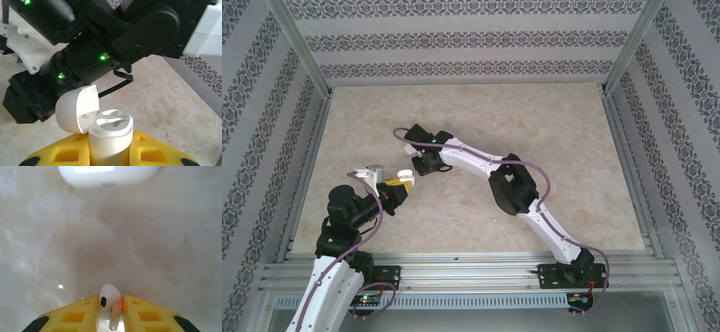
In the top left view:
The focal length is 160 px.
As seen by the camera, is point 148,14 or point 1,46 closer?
point 148,14

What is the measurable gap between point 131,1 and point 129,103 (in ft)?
1.092

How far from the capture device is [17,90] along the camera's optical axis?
0.624 feet

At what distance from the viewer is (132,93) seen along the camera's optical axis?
47.9 centimetres

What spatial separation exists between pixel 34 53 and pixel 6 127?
0.128 m

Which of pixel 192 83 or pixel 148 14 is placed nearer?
pixel 148 14

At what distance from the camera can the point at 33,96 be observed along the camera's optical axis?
195mm

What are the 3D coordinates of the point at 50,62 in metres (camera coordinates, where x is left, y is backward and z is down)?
(0.073, -0.194, -0.024)

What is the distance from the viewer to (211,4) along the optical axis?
135mm

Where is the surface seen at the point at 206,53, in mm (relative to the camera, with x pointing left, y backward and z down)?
(-95, -161, -29)

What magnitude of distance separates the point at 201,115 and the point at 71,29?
611 millimetres

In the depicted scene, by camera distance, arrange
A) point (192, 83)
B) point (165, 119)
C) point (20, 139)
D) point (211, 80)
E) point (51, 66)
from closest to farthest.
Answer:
point (51, 66)
point (20, 139)
point (165, 119)
point (211, 80)
point (192, 83)

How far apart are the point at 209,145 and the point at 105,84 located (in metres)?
0.368

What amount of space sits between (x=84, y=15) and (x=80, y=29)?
0.046 ft

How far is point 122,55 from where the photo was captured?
15.2 centimetres

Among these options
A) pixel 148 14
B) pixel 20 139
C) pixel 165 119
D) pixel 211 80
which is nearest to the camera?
pixel 148 14

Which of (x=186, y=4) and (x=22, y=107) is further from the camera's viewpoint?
(x=22, y=107)

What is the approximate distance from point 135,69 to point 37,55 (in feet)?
1.376

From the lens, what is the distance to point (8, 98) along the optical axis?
0.214 meters

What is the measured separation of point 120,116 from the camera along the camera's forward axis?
8.0cm

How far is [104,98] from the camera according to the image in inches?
15.92

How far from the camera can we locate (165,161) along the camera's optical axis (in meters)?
0.064

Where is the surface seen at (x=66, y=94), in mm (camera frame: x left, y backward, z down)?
(21, -79, 5)
